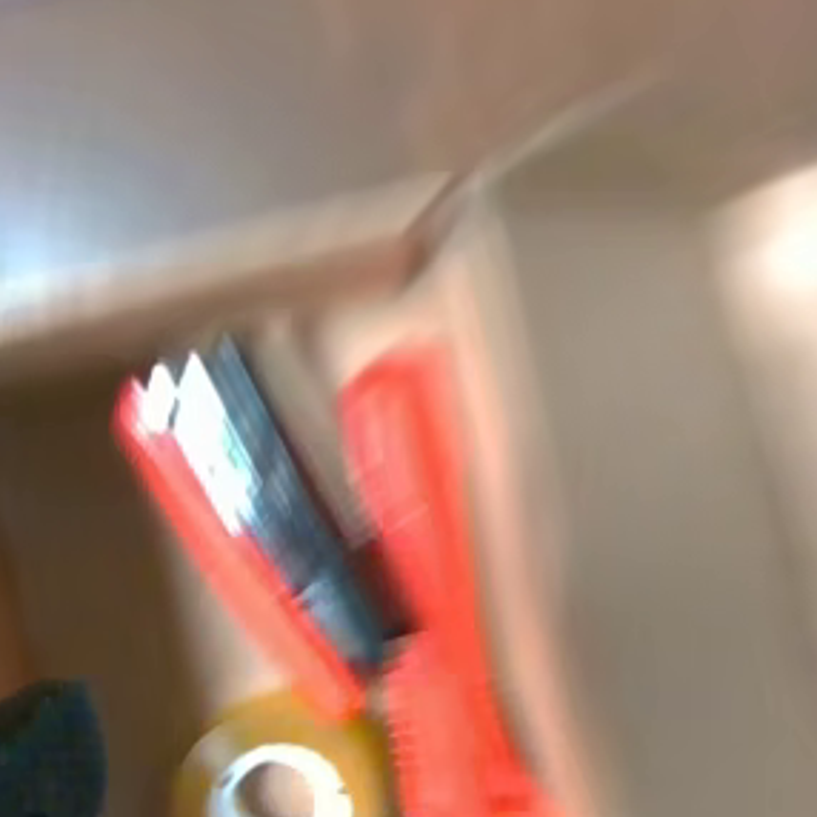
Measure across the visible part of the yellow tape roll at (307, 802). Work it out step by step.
True size ~ 6.2 cm
Edge pixels: (172, 802), (387, 802)
Size in pixels = 387 - 172 = 215 px
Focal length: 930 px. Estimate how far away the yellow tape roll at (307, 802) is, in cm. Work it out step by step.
Depth = focal length * true size / size in pixels = 930 * 6.2 / 215 = 26.8 cm
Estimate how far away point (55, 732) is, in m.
0.086
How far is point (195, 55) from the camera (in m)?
0.274
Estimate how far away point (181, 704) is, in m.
0.270
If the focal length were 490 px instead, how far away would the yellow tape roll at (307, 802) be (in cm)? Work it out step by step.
Depth = focal length * true size / size in pixels = 490 * 6.2 / 215 = 14.1 cm
